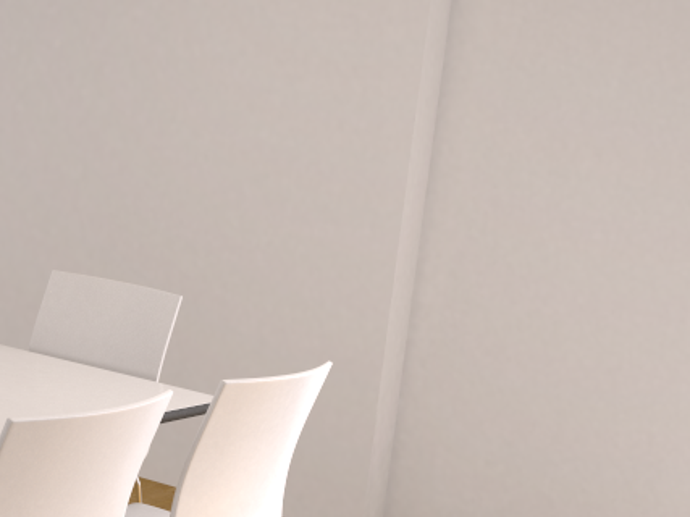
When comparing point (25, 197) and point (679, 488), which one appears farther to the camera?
point (25, 197)

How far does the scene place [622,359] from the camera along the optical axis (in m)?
4.97

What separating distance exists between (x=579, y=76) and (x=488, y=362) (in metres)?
1.06

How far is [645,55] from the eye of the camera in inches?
193

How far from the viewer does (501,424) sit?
5.17 meters

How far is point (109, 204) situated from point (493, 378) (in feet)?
5.55

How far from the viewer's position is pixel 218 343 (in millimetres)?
5477

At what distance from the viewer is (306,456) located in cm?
532

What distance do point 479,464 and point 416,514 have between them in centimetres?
32

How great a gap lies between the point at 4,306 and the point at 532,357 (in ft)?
7.41

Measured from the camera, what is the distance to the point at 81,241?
5764 millimetres

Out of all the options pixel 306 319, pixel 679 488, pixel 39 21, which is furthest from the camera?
pixel 39 21

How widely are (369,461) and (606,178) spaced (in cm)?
131

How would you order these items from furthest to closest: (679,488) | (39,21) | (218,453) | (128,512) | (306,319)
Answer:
(39,21) → (306,319) → (679,488) → (128,512) → (218,453)

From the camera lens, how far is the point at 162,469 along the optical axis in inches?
221

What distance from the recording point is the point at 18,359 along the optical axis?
154 inches

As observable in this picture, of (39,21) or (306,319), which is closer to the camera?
(306,319)

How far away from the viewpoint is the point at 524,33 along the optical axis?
5.10 meters

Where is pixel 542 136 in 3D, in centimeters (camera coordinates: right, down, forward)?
(69, -43, 508)

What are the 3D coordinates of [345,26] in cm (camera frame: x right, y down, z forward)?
(0, -84, 521)

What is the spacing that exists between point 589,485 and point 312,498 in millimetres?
1003

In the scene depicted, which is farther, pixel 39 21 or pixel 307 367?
pixel 39 21

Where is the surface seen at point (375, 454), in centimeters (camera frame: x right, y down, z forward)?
(11, 71, 524)
